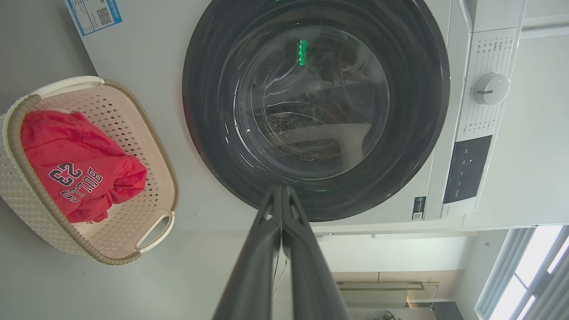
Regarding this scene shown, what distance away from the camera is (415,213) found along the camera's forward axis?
19.86 inches

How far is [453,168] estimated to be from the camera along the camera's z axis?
45.0 cm

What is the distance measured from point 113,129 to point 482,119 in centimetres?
68.6

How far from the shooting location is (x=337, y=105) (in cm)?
44.7

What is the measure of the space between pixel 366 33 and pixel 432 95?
0.491 feet

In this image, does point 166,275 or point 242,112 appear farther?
point 166,275

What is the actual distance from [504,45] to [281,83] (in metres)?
0.391

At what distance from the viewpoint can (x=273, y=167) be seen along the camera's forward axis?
493 millimetres

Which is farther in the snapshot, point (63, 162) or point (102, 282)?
point (102, 282)

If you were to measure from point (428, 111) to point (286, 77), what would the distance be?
0.266m

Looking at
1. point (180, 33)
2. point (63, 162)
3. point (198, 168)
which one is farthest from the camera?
point (198, 168)

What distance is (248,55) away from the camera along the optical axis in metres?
0.389

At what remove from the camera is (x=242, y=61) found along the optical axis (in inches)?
15.42

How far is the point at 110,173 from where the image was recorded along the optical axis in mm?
331

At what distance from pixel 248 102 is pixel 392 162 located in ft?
1.004

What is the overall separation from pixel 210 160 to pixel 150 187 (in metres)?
0.139

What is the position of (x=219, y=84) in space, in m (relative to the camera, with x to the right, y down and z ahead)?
(-0.120, -0.156, 0.398)

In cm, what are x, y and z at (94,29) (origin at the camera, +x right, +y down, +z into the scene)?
(-35.3, -26.1, 38.3)

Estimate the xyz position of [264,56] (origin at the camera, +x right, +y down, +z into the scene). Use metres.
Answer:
(-0.038, -0.211, 0.401)

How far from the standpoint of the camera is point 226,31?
35.2 centimetres

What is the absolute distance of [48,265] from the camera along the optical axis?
0.333m

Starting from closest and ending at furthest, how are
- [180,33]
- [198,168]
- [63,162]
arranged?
1. [63,162]
2. [180,33]
3. [198,168]
